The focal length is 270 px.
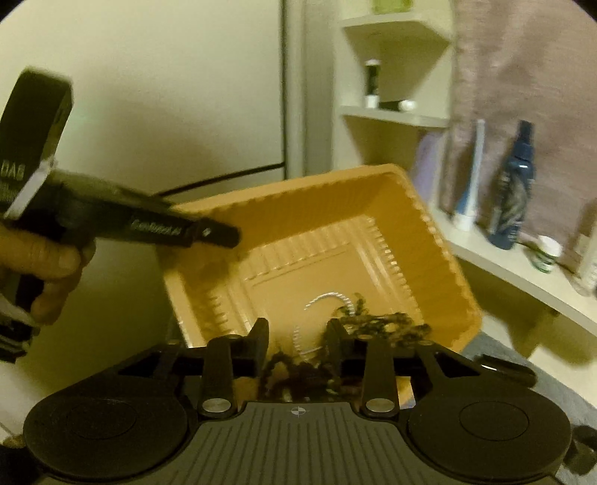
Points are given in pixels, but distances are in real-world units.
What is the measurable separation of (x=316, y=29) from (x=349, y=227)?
41.6cm

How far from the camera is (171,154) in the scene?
1.304 ft

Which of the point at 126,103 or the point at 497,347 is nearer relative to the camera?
the point at 497,347

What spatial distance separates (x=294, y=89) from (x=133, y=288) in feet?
1.584

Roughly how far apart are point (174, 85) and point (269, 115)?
0.622ft

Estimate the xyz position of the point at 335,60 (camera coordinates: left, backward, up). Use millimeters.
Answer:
(-52, -300, 263)

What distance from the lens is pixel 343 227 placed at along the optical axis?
0.304 meters

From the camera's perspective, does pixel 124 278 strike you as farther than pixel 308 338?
Yes

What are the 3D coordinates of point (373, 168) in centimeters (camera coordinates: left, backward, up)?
(-8.0, -27.2, 9.3)

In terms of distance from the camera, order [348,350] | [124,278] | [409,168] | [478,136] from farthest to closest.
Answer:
[124,278] → [409,168] → [478,136] → [348,350]

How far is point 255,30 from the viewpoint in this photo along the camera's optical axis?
36.3 cm

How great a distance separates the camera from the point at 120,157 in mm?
347

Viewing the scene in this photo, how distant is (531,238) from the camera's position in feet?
0.809

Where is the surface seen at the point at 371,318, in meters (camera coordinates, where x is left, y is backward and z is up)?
(-0.074, -0.265, -0.061)

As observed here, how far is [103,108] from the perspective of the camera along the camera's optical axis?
0.961 ft

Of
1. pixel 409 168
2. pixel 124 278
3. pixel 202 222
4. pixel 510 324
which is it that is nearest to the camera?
pixel 202 222

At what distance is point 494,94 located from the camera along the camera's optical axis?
22.3 centimetres

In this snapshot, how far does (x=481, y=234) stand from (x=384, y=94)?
251mm

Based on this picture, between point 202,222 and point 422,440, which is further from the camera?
point 202,222

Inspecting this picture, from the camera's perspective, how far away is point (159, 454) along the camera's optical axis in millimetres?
37

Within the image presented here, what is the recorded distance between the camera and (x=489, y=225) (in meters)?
0.271

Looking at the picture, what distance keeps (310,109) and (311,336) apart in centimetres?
44.4

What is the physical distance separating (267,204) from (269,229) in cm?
3.2
